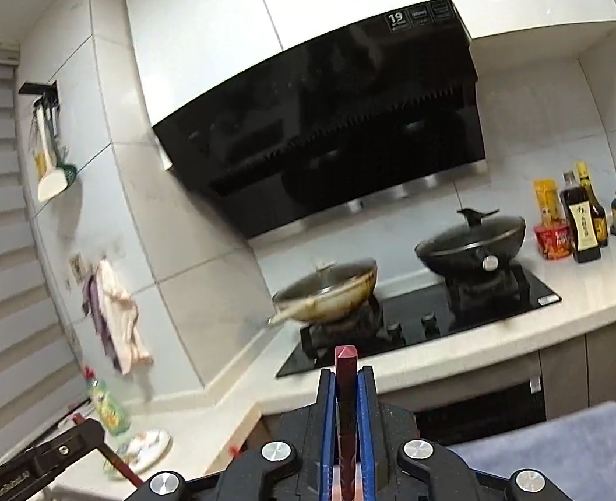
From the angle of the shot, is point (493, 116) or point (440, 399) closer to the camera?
point (440, 399)

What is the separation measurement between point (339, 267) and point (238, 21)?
79.5cm

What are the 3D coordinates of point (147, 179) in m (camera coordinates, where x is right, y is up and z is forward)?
(-0.461, 0.209, 0.954)

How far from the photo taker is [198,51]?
3.034 ft

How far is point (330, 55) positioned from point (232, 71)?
0.888 feet

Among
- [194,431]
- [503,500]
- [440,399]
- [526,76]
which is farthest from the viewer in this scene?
[526,76]

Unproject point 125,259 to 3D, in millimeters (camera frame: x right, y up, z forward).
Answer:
(-495, -12, 887)

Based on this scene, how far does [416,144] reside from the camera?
1.065 m

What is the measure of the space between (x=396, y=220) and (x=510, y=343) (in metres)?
0.688

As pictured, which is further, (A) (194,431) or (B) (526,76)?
(B) (526,76)

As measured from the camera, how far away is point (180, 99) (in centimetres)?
96.1

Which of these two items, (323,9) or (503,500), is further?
(323,9)

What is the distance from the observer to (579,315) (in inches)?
23.40

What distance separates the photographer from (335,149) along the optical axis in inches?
43.29

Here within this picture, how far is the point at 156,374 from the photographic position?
93.3cm

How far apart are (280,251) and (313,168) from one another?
0.385 meters

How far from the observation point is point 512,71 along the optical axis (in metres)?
1.038

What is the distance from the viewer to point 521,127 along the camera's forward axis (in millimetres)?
1069

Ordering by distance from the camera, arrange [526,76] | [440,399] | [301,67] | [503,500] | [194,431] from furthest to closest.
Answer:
[526,76] → [301,67] → [194,431] → [440,399] → [503,500]

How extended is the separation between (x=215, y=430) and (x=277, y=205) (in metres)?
0.763

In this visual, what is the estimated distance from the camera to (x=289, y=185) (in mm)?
1193

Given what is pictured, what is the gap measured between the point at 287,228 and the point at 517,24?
3.336 feet

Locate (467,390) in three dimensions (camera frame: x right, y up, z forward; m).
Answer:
(0.347, -0.304, 0.695)
